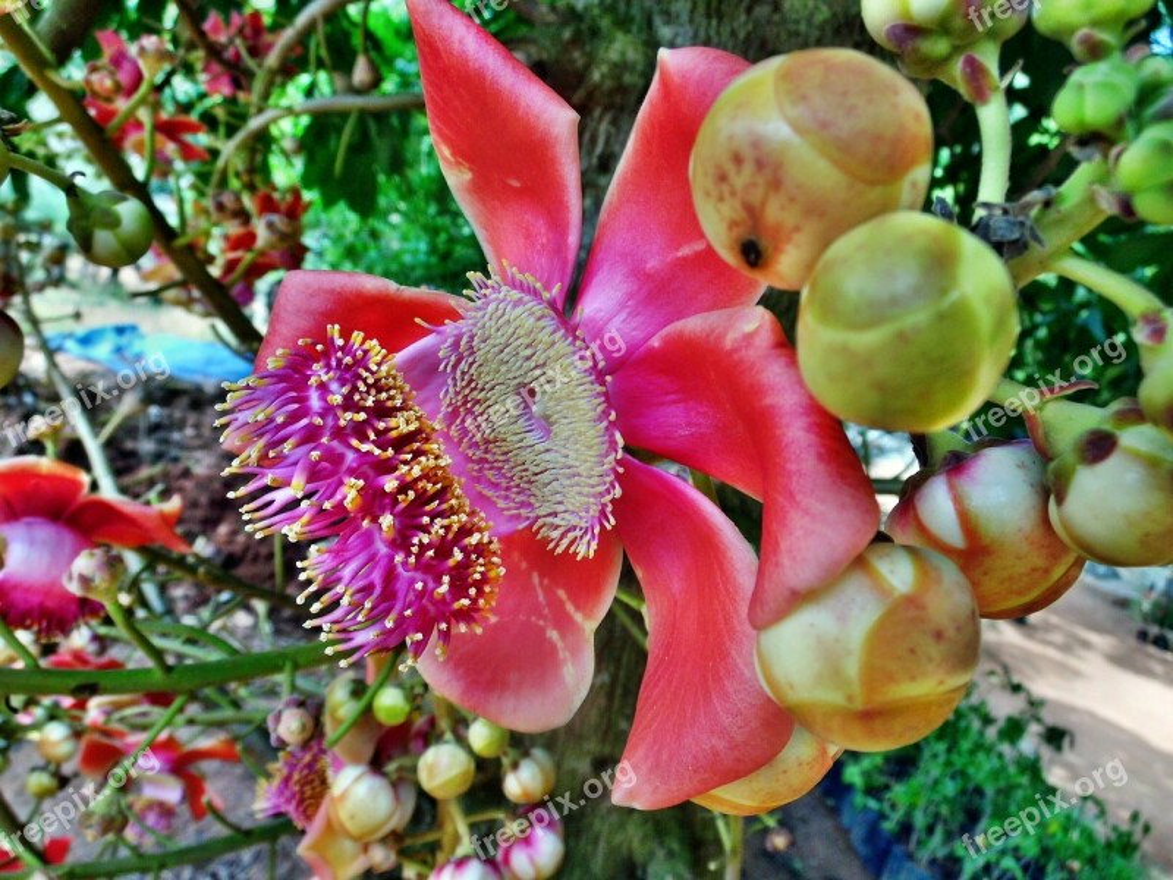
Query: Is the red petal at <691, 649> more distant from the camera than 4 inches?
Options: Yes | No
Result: Yes
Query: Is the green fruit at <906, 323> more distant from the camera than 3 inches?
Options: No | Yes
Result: Yes
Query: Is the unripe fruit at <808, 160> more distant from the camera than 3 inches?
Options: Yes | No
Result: Yes
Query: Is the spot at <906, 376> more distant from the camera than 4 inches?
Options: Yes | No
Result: Yes
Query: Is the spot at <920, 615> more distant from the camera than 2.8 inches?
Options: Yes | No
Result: Yes
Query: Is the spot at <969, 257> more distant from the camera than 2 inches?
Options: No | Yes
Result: Yes
